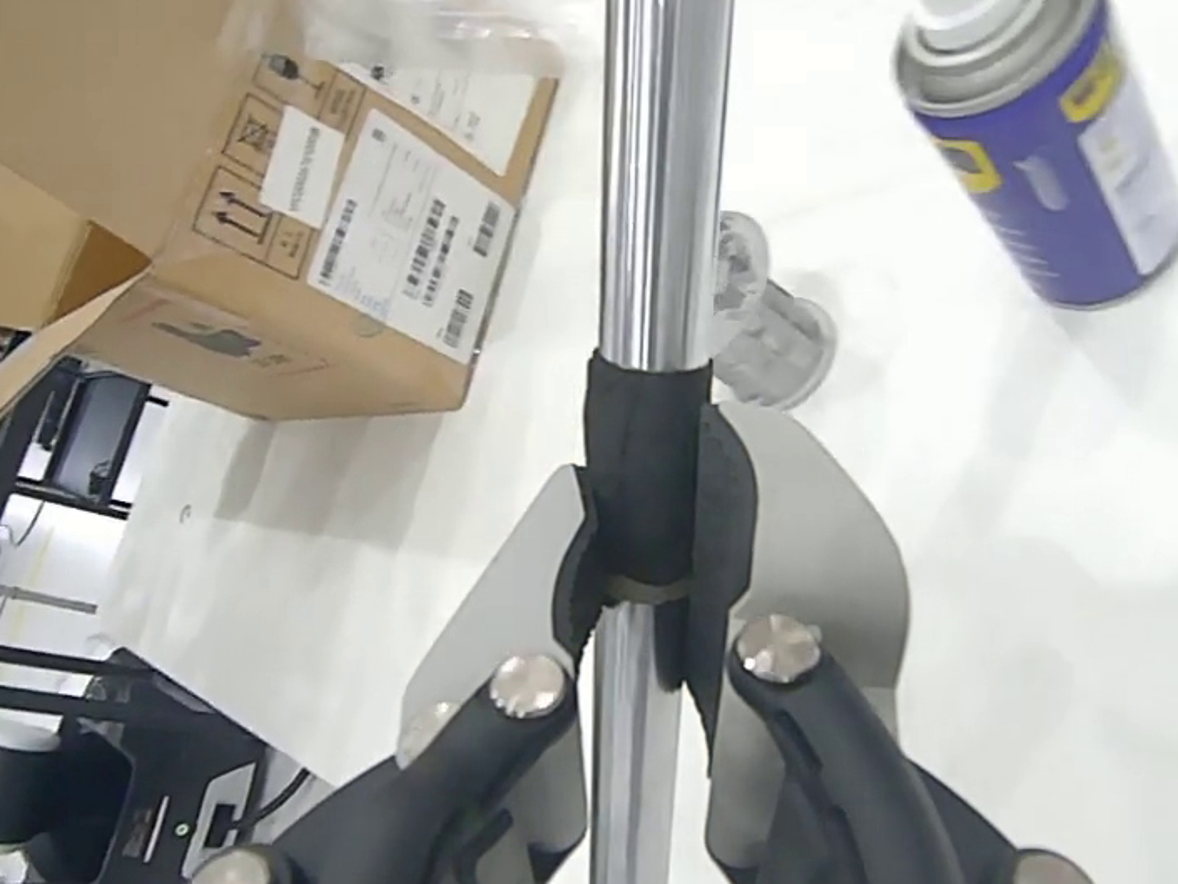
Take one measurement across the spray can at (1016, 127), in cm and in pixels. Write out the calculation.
Real size ≈ 4.3 cm
Edge pixels: (943, 154), (1137, 83)
Apparent size = √((1137 − 943)² + (154 − 83)²) = 207 px
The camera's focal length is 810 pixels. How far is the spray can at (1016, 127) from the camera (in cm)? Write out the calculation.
Depth = focal length × real size ÷ apparent size = 810 × 4.3 ÷ 207 = 16.8 cm
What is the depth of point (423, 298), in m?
0.41
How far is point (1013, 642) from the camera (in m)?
0.21
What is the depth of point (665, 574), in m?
0.12
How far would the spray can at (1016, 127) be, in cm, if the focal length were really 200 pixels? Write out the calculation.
Depth = focal length × real size ÷ apparent size = 200 × 4.3 ÷ 207 = 4.2 cm
